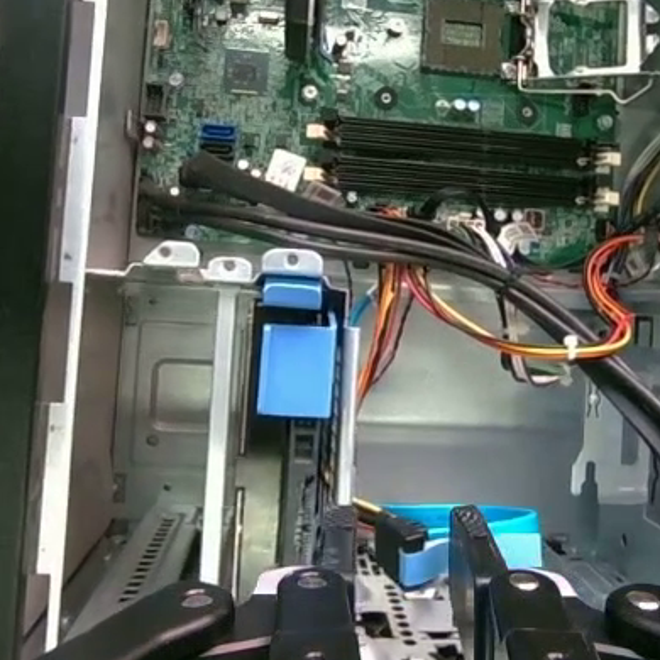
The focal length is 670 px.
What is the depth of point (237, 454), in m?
0.20
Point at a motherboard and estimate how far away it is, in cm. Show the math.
Location: (341, 38)
Opposite edges: (149, 31), (615, 62)
Span in the image = √((615 - 149)² + (62 - 31)²) = 467 px
Physical span ≈ 24.1 cm
Distance = focal length · physical span / span in the image = 670 · 24.1 / 467 = 34.6 cm
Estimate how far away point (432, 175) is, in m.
0.34
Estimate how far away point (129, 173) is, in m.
0.32
